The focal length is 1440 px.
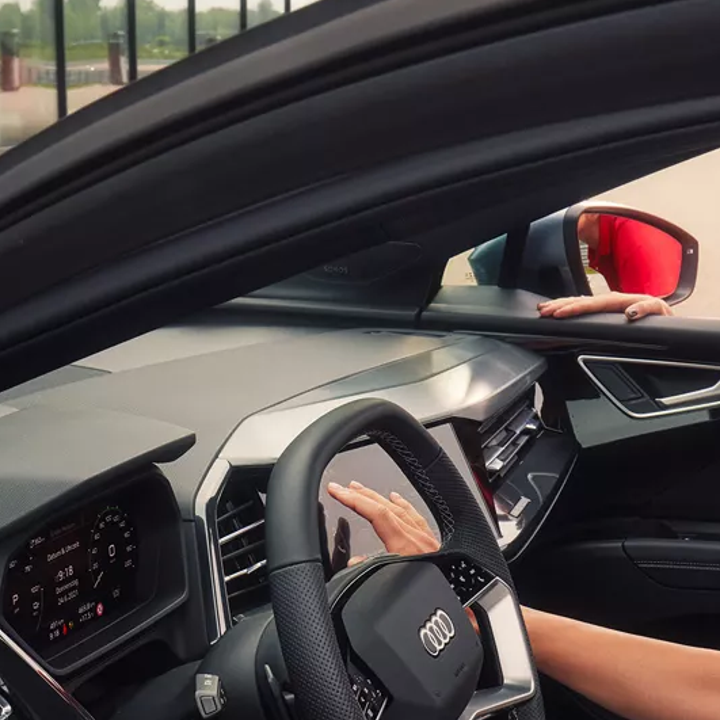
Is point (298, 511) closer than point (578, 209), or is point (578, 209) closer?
point (298, 511)

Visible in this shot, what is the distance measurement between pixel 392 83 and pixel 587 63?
0.10 metres

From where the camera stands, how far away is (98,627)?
69.9 inches

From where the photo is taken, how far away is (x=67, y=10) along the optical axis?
1286 cm

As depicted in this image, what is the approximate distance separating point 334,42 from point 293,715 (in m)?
0.98

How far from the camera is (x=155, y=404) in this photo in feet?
7.12

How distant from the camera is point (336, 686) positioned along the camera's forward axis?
1232 millimetres

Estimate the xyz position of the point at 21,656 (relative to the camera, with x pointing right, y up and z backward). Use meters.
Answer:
(-0.34, -0.30, -1.49)

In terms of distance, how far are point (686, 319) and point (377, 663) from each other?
192 centimetres

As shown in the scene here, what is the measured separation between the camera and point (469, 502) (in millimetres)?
1572

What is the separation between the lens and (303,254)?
0.81 metres

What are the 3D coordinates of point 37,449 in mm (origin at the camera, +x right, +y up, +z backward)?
(-381, -108, -1779)

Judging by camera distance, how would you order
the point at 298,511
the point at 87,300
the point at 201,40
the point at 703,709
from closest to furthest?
the point at 87,300 < the point at 298,511 < the point at 703,709 < the point at 201,40

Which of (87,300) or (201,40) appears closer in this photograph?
(87,300)

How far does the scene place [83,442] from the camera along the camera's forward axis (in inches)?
71.5

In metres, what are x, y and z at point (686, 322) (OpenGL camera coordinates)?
(0.70, 0.08, -3.06)

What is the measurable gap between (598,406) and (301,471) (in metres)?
1.85

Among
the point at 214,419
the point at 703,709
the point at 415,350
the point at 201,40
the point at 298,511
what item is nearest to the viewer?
the point at 298,511

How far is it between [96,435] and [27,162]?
107 centimetres

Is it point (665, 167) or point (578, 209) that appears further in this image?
point (578, 209)

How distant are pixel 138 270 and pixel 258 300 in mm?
2232

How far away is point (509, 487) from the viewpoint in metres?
2.70

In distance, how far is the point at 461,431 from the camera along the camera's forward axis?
8.22 ft
